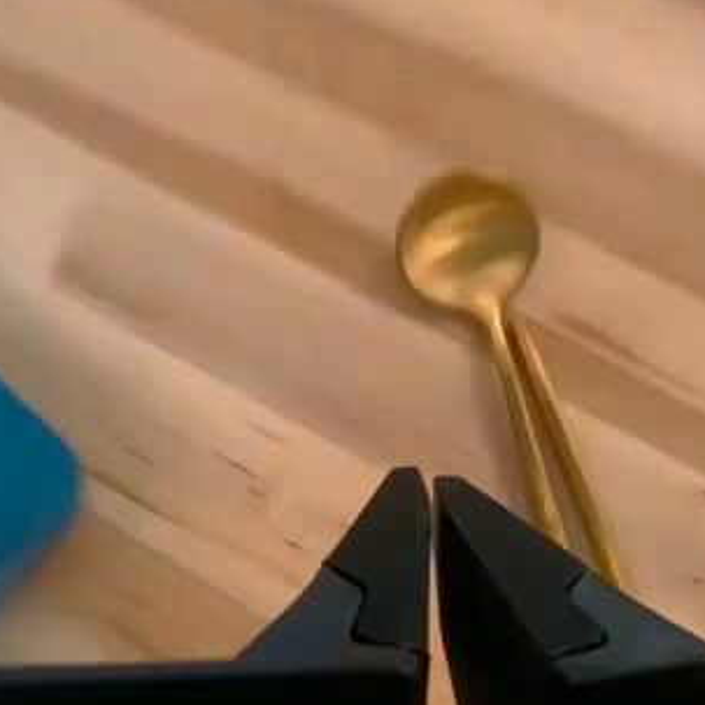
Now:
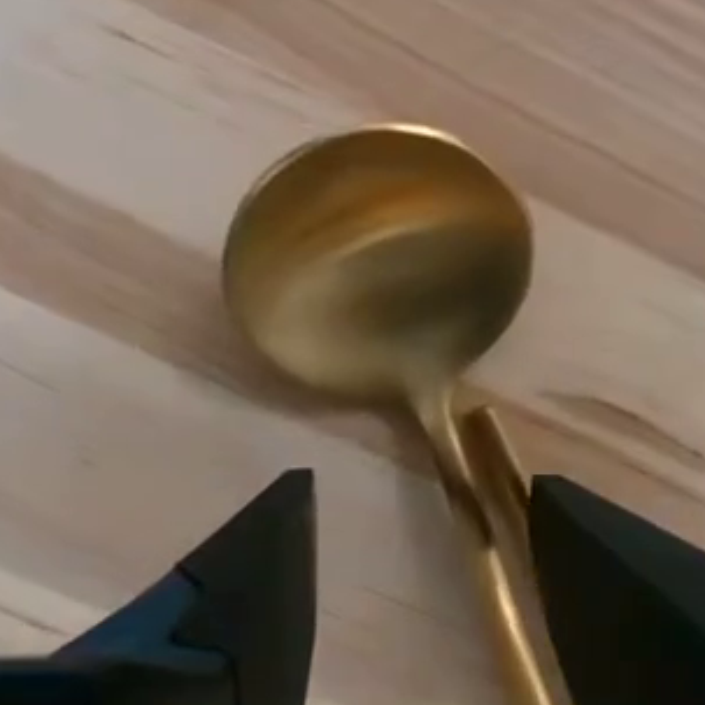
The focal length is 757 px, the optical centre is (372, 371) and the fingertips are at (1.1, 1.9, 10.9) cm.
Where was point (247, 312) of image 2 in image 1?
[406, 265]
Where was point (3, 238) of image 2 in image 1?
[296, 231]
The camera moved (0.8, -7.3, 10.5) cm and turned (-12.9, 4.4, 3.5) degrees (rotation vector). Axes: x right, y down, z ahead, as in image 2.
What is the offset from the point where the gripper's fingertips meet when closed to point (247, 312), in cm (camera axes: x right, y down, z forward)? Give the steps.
In image 1: (406, 265)
Lens distortion: small
Without the rotation = (406, 265) rotated by (12.9, -4.4, -3.5) degrees = (336, 82)
Disparity in y = 82 - 312 = -230 px
Pixels from centre = 82 - 371 = -289 px
Depth = (focal length · move down - pixels from centre · move ahead) / disparity = (757 · (-7.3) - (-289) · 10.5) / (-230) = (-5526.1 - (-3034.5)) / (-230) = -2491.6 / (-230) = 10.8 cm
Right of the camera = (x - centre x) · depth / focal length = (247 - 372) · 10.8 / 757 = -1.8 cm
Down from the camera = (y - centre y) · depth / focal length = (312 - 371) · 10.8 / 757 = -0.8 cm
From the fingertips = (right, down, depth) - fingertips = (-1.8, -0.8, 10.8) - (1.1, 1.9, 10.9) = (-2.9, -2.7, -0.1) cm
Between the fingers? no
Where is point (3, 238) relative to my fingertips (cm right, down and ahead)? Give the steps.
In image 1: (296, 231)
Lens distortion: small
Without the rotation = (296, 231) rotated by (12.9, -4.4, -3.5) degrees = (214, 48)
Disparity in x = 214 - 3 = 211 px
Pixels from centre = 214 - 372 = -158 px
Depth = (focal length · move right - pixels from centre · move ahead) / disparity = (757 · 0.8 - (-158) · 10.5) / 211 = (605.6 - (-1659)) / 211 = 2264.6 / 211 = 10.7 cm
Right of the camera = (x - centre x) · depth / focal length = (3 - 372) · 10.7 / 757 = -5.2 cm
Down from the camera = (y - centre y) · depth / focal length = (238 - 371) · 10.7 / 757 = -1.9 cm
From the fingertips = (right, down, depth) - fingertips = (-5.2, -1.9, 10.7) - (1.1, 1.9, 10.9) = (-6.3, -3.8, -0.2) cm
Between the fingers? no
